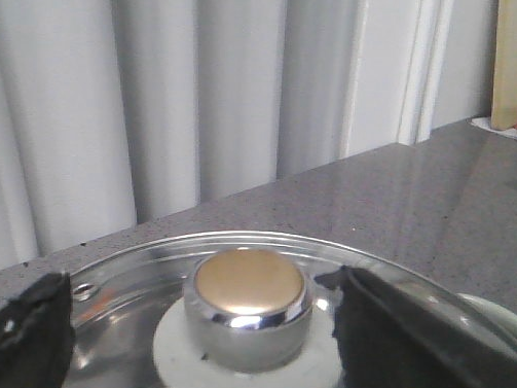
Input: What distance along the pointing axis separates the jaws from the chrome knob seen at 246,295?
Output: 46 millimetres
Input: hand lined up w/ the chrome knob seen at 246,295 to within 40 millimetres? (yes/no)
Output: yes
